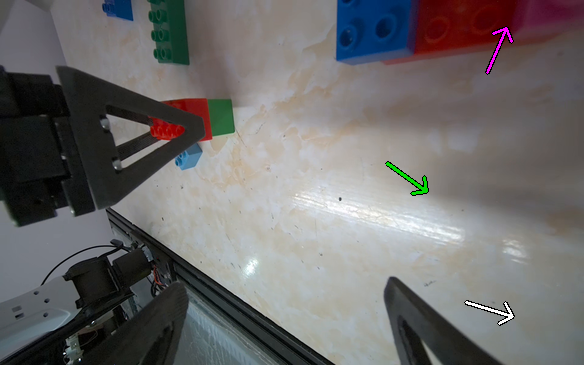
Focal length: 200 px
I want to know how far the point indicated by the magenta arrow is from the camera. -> ~3.2 in.
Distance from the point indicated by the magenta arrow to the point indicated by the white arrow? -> ~5.8 in.
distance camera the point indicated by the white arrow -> ~4.8 in.
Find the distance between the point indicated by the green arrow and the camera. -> ~5.1 in.
